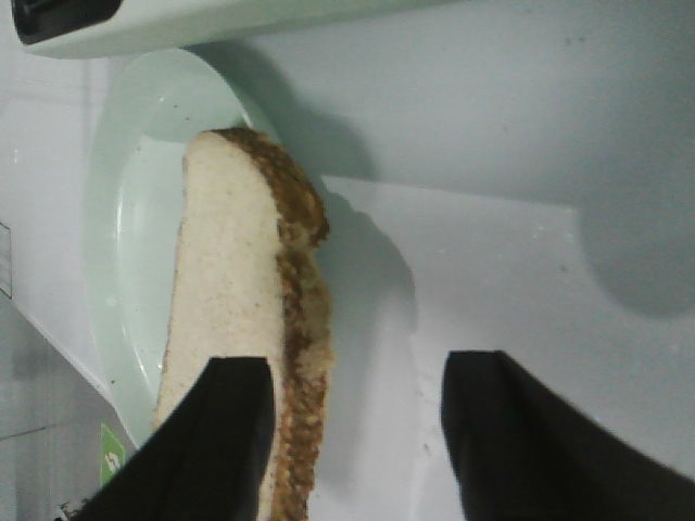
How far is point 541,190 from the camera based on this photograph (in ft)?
0.428

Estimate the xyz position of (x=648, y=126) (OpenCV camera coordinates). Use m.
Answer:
(0.064, -0.026, 0.113)

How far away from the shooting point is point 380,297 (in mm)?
169

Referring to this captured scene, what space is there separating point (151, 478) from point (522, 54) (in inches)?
4.74

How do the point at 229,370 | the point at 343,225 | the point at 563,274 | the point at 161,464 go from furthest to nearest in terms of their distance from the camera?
the point at 343,225 → the point at 563,274 → the point at 229,370 → the point at 161,464

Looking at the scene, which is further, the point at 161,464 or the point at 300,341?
the point at 300,341

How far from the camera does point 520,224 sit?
0.442 feet

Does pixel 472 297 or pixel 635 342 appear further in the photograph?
pixel 472 297

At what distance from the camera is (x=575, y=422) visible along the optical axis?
0.271ft

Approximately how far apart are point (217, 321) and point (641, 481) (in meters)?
0.139

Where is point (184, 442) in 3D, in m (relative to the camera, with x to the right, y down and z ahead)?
(-0.025, 0.031, 0.085)

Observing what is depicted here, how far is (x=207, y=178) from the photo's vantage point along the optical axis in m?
0.181

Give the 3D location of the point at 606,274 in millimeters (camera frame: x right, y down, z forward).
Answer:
(59, 6, 121)

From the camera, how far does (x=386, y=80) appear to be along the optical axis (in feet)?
0.531

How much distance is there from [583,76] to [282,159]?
80 millimetres

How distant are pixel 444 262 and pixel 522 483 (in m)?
0.079

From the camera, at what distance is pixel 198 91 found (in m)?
0.223

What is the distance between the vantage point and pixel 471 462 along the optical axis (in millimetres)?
90

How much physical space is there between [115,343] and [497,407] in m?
0.252

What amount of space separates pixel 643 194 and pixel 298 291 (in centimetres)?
8.4

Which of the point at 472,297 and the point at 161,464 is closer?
the point at 161,464

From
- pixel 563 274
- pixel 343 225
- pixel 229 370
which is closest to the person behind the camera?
pixel 229 370

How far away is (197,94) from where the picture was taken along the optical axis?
22.5 cm
